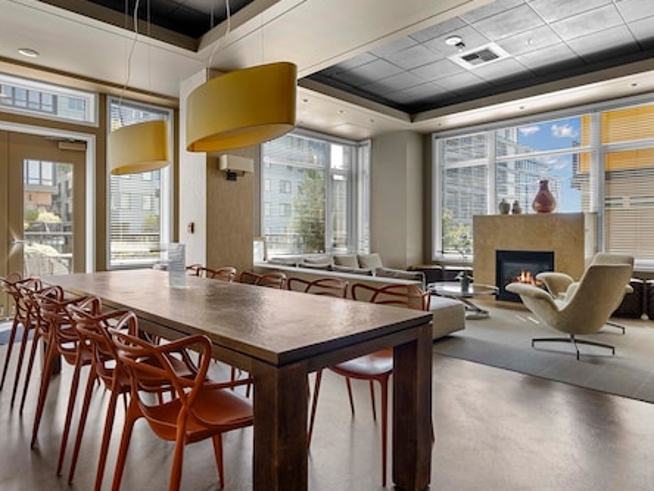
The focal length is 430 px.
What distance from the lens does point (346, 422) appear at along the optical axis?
2.75 m

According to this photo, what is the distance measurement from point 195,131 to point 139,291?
111 centimetres

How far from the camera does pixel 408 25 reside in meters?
4.22

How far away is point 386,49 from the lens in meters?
5.64

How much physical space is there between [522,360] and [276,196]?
210 inches

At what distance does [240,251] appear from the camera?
5.69 meters

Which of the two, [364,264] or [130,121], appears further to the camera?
[364,264]

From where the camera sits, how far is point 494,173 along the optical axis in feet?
26.5

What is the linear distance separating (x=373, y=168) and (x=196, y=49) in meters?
4.95

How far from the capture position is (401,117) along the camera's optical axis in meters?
7.96

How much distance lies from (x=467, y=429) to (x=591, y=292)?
2.10 m

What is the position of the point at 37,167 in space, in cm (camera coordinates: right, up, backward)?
(-390, 105, -568)

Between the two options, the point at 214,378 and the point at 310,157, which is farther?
the point at 310,157

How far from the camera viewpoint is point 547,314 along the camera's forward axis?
424 centimetres

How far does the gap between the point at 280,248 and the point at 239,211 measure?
2664mm

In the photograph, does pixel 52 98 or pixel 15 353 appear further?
pixel 52 98

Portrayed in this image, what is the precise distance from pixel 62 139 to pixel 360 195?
18.8 ft

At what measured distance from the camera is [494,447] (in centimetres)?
245

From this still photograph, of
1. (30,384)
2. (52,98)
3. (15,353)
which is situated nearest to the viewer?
(30,384)

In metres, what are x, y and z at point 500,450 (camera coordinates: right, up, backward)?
(0.95, -1.13, -2.42)

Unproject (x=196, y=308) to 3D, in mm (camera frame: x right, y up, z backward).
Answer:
(-664, -322, -2168)

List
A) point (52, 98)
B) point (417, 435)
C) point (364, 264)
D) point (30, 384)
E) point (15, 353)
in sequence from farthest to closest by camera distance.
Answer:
point (364, 264), point (52, 98), point (15, 353), point (30, 384), point (417, 435)

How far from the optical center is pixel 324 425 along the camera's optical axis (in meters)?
2.70
